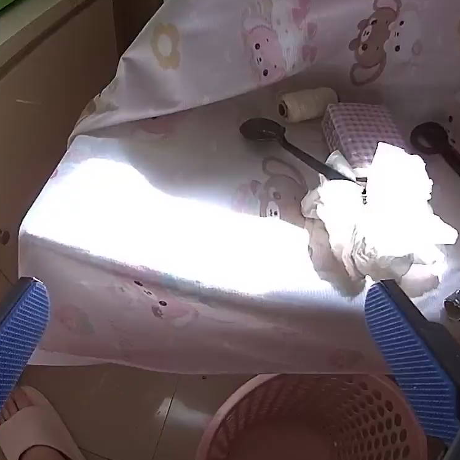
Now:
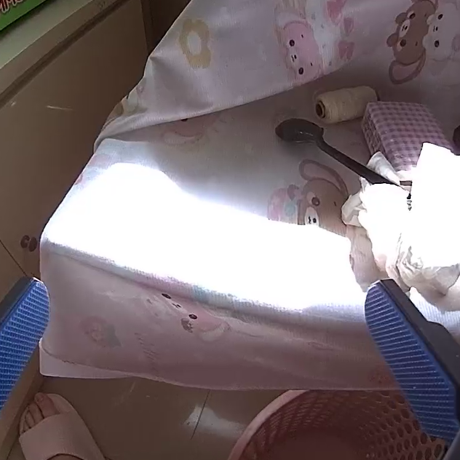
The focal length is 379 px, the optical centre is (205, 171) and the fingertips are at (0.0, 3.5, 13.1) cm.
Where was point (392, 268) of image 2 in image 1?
[347, 257]
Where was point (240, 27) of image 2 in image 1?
[208, 31]
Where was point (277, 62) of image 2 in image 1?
[242, 64]
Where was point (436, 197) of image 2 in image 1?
[391, 192]
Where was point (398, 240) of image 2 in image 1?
[353, 231]
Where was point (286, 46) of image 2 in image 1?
[251, 49]
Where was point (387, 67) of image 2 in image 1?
[349, 70]
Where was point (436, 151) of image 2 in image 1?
[391, 151]
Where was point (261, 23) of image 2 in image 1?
[229, 27]
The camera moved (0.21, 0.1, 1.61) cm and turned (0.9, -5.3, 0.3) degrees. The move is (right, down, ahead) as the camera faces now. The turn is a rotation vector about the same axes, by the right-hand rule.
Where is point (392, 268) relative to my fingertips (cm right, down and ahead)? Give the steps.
In image 1: (347, 257)
Lens distortion: too large to triangulate
Depth: about 17.5 cm
Right of the camera: about 9.7 cm
Down from the camera: about 5.0 cm
From the fingertips = (right, down, depth) - fingertips = (9.7, 5.0, 17.5) - (0.0, 3.5, 13.1) = (9.7, 1.5, 4.4) cm
Would closing now pinch that exact spot? no
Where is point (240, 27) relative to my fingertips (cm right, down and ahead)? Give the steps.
In image 1: (208, 31)
Lens distortion: small
With the camera's turn undone = (208, 31) rotated by (-0.9, 5.3, -0.3) degrees = (242, 37)
Parallax in y = 37 - 27 = 10 px
Pixels from centre = 37 - 171 = -134 px
Depth = (focal length * move down - pixels from centre * move ahead) / parallax = (379 * 0.1 - (-134) * 1.61) / 10 = (37.9 - (-215.74)) / 10 = 253.64 / 10 = 25.4 cm
Right of the camera: about 2.5 cm
Down from the camera: about -10.2 cm
From the fingertips = (right, down, depth) - fingertips = (2.5, -10.2, 25.4) - (0.0, 3.5, 13.1) = (2.5, -13.7, 12.3) cm
Would closing now pinch that exact spot? no
